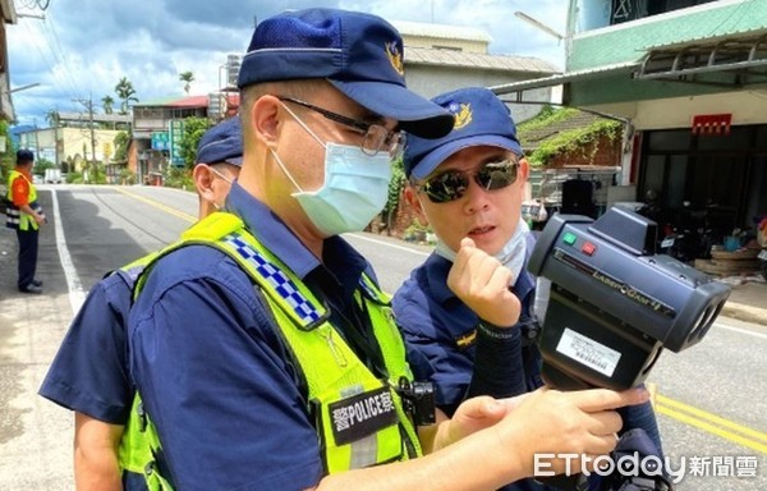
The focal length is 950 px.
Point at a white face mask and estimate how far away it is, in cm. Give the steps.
Location: (344, 187)
Endpoints: (286, 106), (357, 230)
Span in pixels = √((357 − 286)² + (230 − 106)²) = 143 px
Physical span ≈ 17.0 cm
Depth = focal length × physical span ÷ span in pixels = 950 × 17.0 ÷ 143 = 112.9 cm
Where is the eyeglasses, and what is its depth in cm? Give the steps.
Location: (366, 129)
Endpoints: (276, 96), (402, 150)
Span in pixels = √((402 − 276)² + (150 − 96)²) = 137 px
Physical span ≈ 16.3 cm
Depth = focal length × physical span ÷ span in pixels = 950 × 16.3 ÷ 137 = 113.0 cm
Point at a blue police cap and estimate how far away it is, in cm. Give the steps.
Location: (343, 63)
Endpoints: (256, 27), (450, 116)
Span in pixels = √((450 − 256)² + (116 − 27)²) = 213 px
Physical span ≈ 23.5 cm
Depth = focal length × physical span ÷ span in pixels = 950 × 23.5 ÷ 213 = 104.8 cm
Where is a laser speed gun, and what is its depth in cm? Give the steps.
Location: (615, 299)
Endpoints: (531, 258), (699, 340)
Span in pixels = √((699 − 531)² + (340 − 258)²) = 187 px
Physical span ≈ 18.7 cm
Depth = focal length × physical span ÷ span in pixels = 950 × 18.7 ÷ 187 = 95.0 cm
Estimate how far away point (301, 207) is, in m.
1.101
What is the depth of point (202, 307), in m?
0.910
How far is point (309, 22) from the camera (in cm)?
104.5
